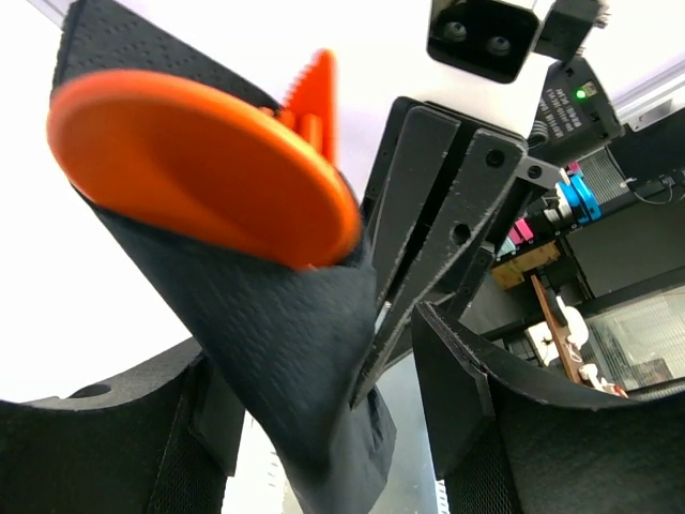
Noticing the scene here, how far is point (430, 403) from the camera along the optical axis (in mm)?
122

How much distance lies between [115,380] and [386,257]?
11.0cm

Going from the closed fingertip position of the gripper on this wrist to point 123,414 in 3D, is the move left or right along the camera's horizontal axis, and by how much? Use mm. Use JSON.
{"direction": "left", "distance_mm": 27}

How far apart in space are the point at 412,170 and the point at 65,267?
35.0 centimetres

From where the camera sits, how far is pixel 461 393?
0.092 metres

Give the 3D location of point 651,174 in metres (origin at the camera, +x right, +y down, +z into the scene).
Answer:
(0.542, -0.150, 0.732)

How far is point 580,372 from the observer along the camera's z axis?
2600 mm

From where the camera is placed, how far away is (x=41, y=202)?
38.3cm

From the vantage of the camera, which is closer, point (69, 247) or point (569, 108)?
point (569, 108)

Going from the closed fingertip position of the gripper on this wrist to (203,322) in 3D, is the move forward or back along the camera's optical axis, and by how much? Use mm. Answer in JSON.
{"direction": "back", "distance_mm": 72}

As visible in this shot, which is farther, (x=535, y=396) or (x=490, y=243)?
(x=490, y=243)

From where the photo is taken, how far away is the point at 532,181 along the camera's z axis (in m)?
0.181

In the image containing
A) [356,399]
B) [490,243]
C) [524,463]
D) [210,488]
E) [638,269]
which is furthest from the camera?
[638,269]

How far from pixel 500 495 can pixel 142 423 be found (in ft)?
0.204

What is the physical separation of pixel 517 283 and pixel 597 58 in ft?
13.959

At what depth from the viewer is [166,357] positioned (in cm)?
9.4

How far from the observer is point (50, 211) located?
15.24 inches

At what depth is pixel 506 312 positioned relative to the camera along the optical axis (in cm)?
451.6

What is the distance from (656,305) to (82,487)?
486.3 cm

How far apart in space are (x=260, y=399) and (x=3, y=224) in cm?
38.0

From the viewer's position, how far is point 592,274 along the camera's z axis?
13.560 ft

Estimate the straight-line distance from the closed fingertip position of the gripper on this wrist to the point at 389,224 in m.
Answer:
0.043

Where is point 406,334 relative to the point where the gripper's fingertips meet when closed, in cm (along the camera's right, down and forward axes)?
(3.2, 1.6, 4.2)

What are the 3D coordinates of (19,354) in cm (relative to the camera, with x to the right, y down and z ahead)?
(-24.8, 7.3, 31.8)

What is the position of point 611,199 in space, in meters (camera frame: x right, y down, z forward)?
(2.708, -0.602, 4.203)

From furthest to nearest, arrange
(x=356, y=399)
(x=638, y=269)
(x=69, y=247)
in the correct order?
(x=638, y=269) > (x=69, y=247) > (x=356, y=399)
